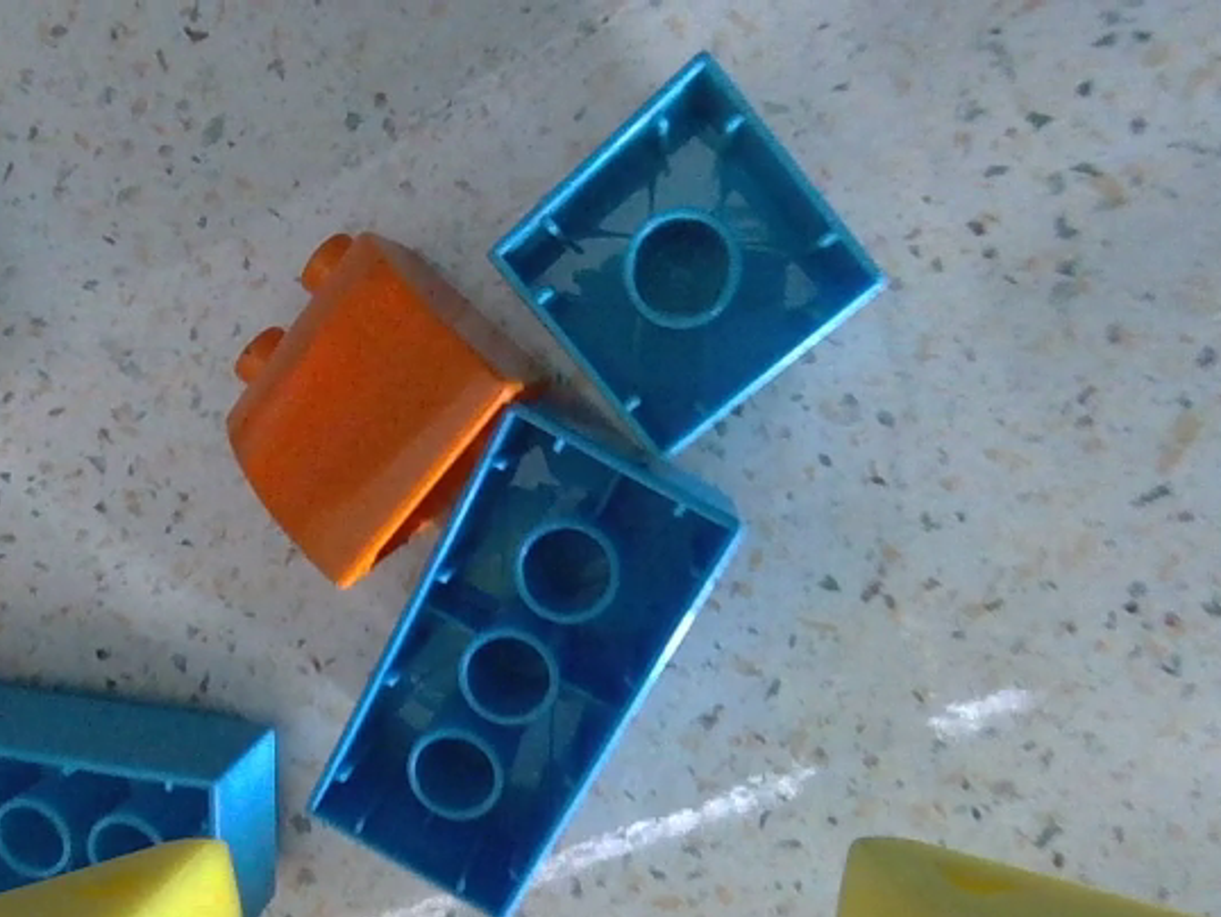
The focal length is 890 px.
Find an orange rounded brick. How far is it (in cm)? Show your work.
Pixel: (364, 409)
Edges: (283, 329), (458, 494)
Apparent size = √((458 − 283)² + (494 − 329)²) = 241 px
True size ≈ 3.0 cm
Distance = focal length × true size ÷ apparent size = 890 × 3.0 ÷ 241 = 11.1 cm
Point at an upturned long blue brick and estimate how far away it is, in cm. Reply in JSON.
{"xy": [525, 659], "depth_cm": 12.2}
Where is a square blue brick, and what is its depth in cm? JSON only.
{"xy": [684, 253], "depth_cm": 10.4}
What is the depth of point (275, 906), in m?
0.155
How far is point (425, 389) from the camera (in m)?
0.100
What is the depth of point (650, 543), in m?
0.113
